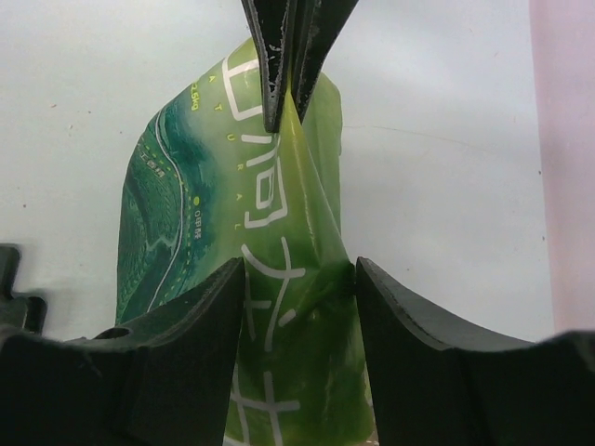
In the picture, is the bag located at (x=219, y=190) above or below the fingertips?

Above.

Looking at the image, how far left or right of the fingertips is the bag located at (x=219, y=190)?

3.8 centimeters to the left.

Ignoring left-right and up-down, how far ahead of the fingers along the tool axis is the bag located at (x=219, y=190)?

Approx. 4.3 centimeters.

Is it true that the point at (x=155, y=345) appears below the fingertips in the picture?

Yes.

